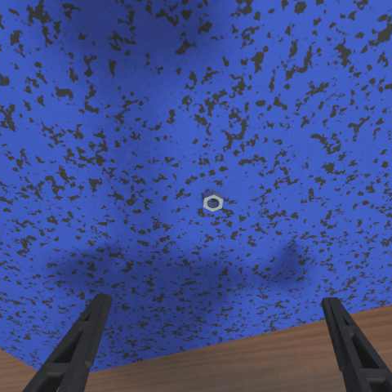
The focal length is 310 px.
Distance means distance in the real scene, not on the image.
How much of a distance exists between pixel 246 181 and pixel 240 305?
0.352 ft

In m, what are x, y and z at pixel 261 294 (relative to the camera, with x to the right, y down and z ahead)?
(0.045, 0.068, 0.210)

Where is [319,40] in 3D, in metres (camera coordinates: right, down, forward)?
(0.047, -0.059, 0.114)

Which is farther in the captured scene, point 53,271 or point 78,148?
point 53,271

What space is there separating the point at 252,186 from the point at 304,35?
0.071 meters

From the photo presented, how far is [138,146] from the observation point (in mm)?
145

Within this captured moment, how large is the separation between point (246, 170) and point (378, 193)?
0.072 meters

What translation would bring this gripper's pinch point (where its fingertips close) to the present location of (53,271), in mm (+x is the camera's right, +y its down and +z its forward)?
(-99, 2, 64)

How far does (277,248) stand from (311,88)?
95 mm

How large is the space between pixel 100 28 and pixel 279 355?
0.887ft

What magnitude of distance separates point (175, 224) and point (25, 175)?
0.255ft

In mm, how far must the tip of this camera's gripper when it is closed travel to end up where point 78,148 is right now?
93

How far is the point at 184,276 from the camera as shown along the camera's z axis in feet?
0.659

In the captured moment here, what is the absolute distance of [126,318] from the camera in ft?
0.761

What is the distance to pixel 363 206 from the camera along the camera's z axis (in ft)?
0.530

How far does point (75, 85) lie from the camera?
0.129 m

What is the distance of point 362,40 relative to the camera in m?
0.114

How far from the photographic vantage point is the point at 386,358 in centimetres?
26.4

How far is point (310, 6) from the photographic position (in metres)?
0.108

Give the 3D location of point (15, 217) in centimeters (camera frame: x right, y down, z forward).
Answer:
(-9.7, 1.2, 17.4)

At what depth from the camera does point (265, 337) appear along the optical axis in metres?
0.246
